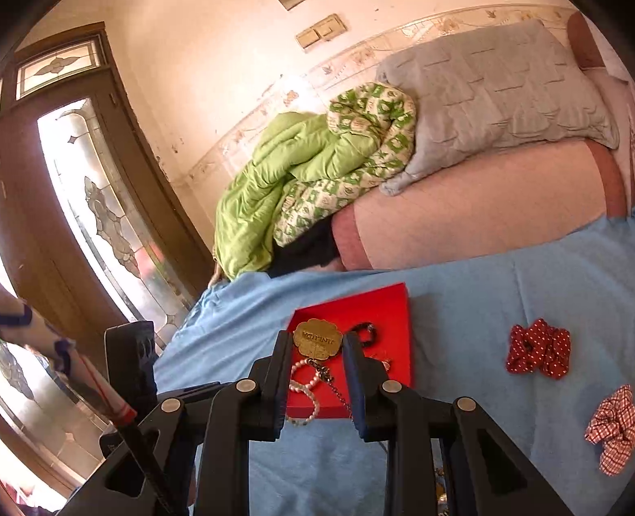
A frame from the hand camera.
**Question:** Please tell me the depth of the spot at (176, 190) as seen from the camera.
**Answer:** about 115.5 centimeters

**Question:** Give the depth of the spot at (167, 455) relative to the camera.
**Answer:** about 4.0 centimeters

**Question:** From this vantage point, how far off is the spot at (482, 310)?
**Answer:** about 31.8 centimeters

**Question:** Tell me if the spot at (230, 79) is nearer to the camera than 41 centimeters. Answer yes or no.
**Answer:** no

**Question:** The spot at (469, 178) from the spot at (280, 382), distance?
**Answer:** about 52.0 centimeters

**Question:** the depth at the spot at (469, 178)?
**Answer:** about 42.8 centimeters

